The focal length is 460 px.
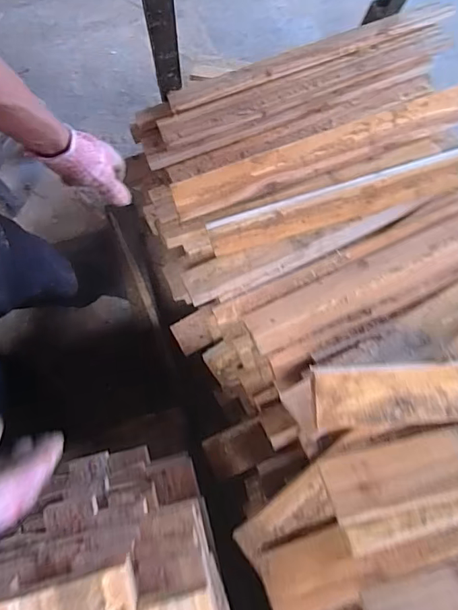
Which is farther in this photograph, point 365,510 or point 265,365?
point 265,365

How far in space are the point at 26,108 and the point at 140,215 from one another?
80.0cm

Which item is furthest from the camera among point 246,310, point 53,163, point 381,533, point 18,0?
point 18,0

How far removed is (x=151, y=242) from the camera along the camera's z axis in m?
1.197

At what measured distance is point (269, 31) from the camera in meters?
1.280

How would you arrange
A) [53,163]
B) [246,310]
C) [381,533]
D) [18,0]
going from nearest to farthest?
[53,163] → [381,533] → [246,310] → [18,0]

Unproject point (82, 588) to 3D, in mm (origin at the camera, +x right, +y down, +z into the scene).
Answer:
(-125, 229, 423)

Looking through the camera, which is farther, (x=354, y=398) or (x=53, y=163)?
(x=354, y=398)

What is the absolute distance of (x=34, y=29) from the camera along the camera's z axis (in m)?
1.208

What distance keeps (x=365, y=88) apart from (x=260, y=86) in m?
0.177

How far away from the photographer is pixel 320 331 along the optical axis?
708mm

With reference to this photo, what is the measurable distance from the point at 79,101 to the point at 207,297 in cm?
86.2

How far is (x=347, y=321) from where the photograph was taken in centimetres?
70.8

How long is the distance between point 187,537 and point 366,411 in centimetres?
23.3

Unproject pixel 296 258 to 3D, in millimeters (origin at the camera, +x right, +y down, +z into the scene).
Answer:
(104, -81, 741)

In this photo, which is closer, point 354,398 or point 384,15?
point 354,398

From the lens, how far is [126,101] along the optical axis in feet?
4.069

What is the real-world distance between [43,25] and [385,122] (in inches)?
43.43

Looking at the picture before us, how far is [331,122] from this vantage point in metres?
0.745

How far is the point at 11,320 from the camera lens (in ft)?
3.808

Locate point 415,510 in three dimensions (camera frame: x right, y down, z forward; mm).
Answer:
(193, 208, 557)

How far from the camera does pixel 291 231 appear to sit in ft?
2.458

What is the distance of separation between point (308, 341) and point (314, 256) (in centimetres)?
13.9
